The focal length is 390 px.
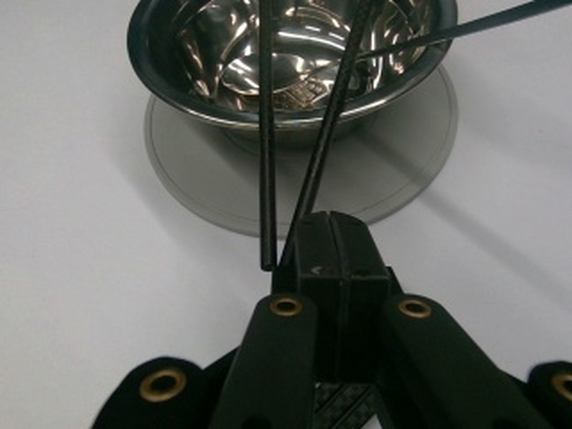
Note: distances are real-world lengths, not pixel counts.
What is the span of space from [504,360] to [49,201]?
20.7 centimetres

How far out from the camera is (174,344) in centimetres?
14.8

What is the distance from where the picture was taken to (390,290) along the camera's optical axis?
77 mm

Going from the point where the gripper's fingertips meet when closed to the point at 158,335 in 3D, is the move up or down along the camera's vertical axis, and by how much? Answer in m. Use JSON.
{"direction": "down", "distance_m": 0.038}

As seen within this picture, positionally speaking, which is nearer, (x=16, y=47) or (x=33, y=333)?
(x=33, y=333)

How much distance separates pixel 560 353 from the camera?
0.136 m

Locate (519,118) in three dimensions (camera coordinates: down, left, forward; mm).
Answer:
(-48, -116, 191)

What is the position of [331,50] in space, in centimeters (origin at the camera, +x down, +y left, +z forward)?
(-8.8, -2.4, 20.7)

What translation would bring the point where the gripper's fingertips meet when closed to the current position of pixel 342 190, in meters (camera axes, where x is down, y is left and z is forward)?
(-0.019, -0.015, 0.060)

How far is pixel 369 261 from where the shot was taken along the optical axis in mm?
81

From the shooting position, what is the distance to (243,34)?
0.683 feet

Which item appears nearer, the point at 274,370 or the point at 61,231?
the point at 274,370

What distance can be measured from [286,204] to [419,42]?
0.084 meters

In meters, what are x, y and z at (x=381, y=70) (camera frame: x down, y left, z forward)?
(-0.067, -0.045, 0.181)

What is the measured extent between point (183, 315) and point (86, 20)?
222mm

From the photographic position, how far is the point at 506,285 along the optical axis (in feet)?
0.491

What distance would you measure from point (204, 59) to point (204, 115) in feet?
0.248

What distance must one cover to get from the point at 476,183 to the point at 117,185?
0.169 metres

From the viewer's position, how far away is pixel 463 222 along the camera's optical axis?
165 mm

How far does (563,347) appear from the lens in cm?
13.7

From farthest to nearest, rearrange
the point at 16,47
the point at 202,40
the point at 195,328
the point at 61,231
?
the point at 16,47 → the point at 202,40 → the point at 61,231 → the point at 195,328

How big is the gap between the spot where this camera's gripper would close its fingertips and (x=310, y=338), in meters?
0.051

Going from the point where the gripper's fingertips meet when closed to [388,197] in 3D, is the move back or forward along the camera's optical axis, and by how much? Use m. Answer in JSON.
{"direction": "forward", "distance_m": 0.057}

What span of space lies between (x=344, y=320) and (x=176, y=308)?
9.7 cm

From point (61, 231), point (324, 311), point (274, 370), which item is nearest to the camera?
point (274, 370)

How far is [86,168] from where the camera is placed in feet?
0.640
